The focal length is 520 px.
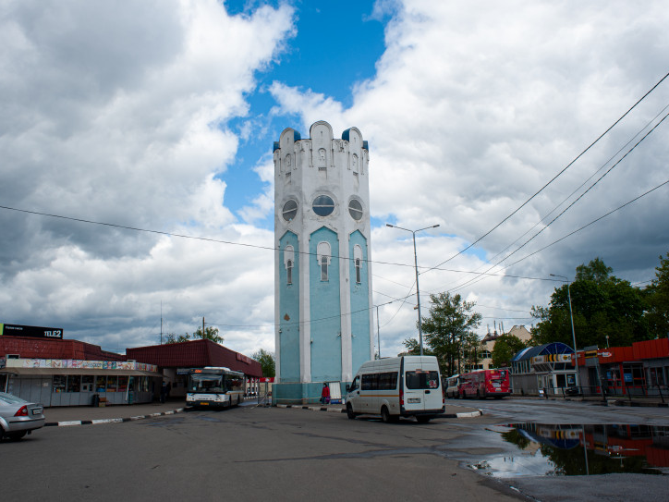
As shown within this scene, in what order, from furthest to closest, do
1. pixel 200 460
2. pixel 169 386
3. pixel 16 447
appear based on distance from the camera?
pixel 169 386 → pixel 16 447 → pixel 200 460

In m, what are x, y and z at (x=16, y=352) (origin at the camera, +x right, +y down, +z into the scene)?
(-24.72, 7.88, 39.98)

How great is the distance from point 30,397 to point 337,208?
25.8 m

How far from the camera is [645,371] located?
41.3m

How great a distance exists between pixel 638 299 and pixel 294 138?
4832 cm

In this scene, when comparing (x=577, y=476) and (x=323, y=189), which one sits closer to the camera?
(x=577, y=476)

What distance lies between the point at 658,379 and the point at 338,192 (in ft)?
91.2

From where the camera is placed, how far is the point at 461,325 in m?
71.3

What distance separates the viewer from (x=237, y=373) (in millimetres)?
39876

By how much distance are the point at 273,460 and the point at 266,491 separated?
10.4ft

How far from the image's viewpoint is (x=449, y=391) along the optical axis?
53624 millimetres

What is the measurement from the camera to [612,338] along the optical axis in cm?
6118

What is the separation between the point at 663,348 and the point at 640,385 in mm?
6211

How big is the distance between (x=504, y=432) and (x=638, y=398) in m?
25.0

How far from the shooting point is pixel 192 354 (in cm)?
4693

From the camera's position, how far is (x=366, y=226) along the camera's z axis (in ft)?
149

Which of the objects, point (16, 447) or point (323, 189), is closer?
point (16, 447)

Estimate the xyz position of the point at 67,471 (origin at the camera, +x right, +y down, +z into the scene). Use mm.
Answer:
(-4946, 4076, 9581)

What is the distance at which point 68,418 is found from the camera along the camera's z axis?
81.5ft

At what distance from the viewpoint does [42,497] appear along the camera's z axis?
7298mm

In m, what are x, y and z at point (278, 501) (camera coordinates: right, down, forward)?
(-0.75, 3.34, 6.98)

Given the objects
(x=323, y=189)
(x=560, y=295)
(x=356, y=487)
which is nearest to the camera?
(x=356, y=487)
